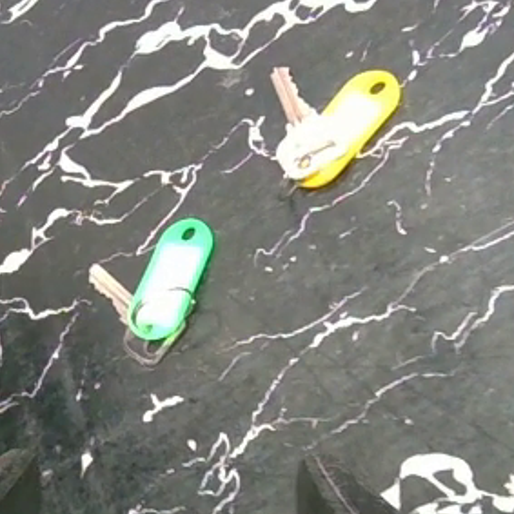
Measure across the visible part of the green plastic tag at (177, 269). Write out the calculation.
True size ≈ 4.9 cm
Edges: (143, 339), (202, 221)
Size in pixels = √((202 − 143)² + (339 − 221)²) = 132 px
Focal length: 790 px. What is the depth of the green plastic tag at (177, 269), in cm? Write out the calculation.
Distance from the camera = focal length × true size ÷ size in pixels = 790 × 4.9 ÷ 132 = 29.3 cm
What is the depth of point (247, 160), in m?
0.290
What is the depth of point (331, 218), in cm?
26.8
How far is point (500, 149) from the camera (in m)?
0.248
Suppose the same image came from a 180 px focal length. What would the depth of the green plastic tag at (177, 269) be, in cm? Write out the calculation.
Distance from the camera = focal length × true size ÷ size in pixels = 180 × 4.9 ÷ 132 = 6.7 cm
